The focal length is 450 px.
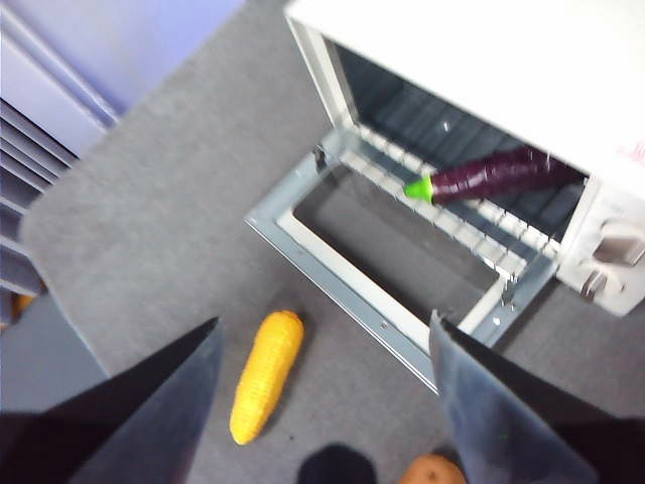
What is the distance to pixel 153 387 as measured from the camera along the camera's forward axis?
87mm

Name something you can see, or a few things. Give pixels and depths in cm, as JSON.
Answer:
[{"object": "eggplant", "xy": [494, 174], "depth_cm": 38.7}, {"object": "door", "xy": [373, 262], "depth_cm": 50.7}]

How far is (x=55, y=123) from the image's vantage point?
1255mm

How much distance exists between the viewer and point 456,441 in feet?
0.372

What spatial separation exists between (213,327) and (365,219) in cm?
42.1

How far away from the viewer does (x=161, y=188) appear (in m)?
0.630

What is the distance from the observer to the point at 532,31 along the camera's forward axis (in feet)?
1.061

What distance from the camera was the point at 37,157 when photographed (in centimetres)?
127.0

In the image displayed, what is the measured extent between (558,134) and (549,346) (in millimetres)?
224

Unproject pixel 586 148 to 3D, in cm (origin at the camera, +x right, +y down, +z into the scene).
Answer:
(15.7, -5.6, 28.0)

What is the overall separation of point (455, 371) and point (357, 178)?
45.6 cm

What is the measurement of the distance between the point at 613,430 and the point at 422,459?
36.3 centimetres

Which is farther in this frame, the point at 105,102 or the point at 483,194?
the point at 105,102

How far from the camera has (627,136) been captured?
0.276 metres

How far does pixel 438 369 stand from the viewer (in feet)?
0.402

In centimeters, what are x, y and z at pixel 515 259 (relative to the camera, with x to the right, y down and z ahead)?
(17.2, 1.8, 42.5)

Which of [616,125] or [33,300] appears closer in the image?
[616,125]

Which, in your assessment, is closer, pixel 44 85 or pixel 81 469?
pixel 81 469
